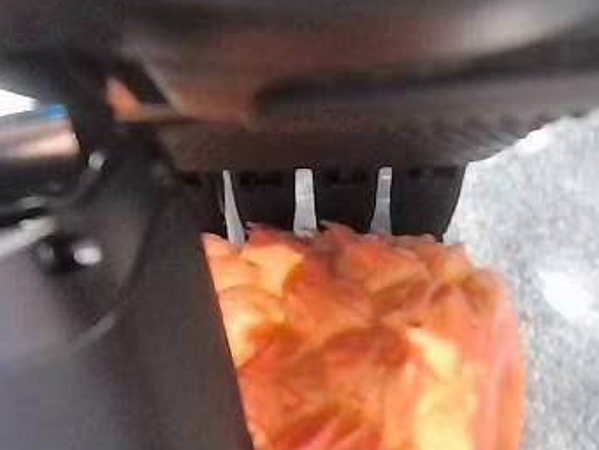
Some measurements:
Query: How far off is the surface at (318,380) from whoever took this picture? [centimeters] Return JSON.
Result: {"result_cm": 8.8}
Query: Camera-to-surface at (336,385) range? [centimeters] Return JSON.
Result: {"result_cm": 8.7}
Query: Say which is more distant from the camera: the surface at (109,301) or the surface at (454,141). Return JSON.
Result: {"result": "surface at (454,141)"}
Query: Camera-to-surface at (188,338) range? [centimeters] Return JSON.
Result: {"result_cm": 6.1}
Query: Which object lies further away from the lens, the surface at (334,410) or the surface at (401,241)? Return JSON.
Result: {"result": "surface at (401,241)"}
Query: Measure the surface at (336,385) to the surface at (188,338), straight line. [centimeters] Return JSON.
Result: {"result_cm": 3.6}
Query: distance the surface at (454,141) and the surface at (318,380)
[centimeters] Return JSON.
Result: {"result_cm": 4.3}
